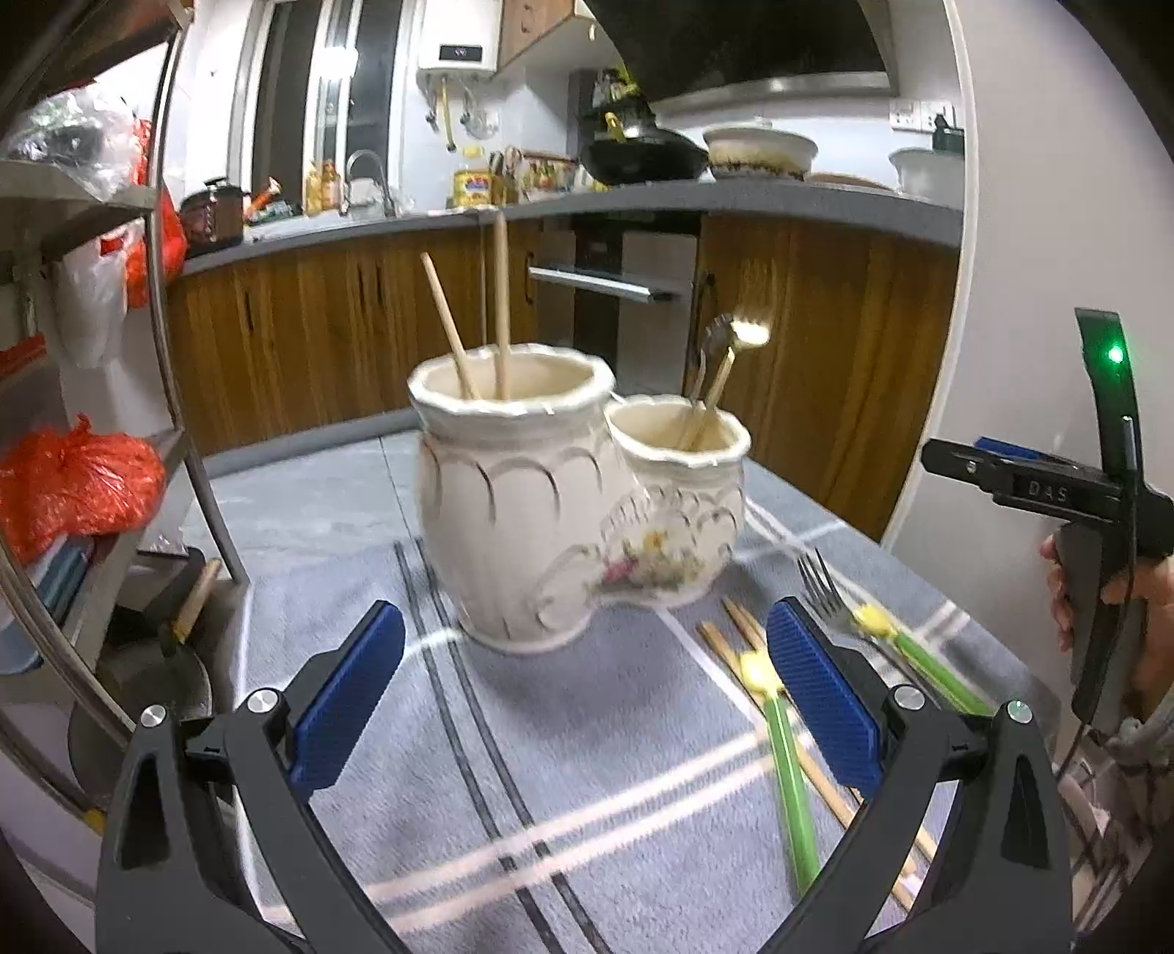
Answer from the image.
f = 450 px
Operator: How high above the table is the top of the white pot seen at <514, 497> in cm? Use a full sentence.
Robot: The top of the white pot seen at <514, 497> is 13.0 cm above the table.
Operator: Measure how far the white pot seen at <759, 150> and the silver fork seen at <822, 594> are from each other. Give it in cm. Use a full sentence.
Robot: distance from the white pot seen at <759, 150> to the silver fork seen at <822, 594> is roughly 81.9 cm
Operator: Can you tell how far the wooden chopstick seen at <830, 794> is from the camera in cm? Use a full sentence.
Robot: Measured from the camera, the wooden chopstick seen at <830, 794> is 14.0 cm away.
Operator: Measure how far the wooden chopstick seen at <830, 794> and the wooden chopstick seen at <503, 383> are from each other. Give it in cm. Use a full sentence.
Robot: A string stretched from the wooden chopstick seen at <830, 794> to the wooden chopstick seen at <503, 383> would measure 24.6 cm.
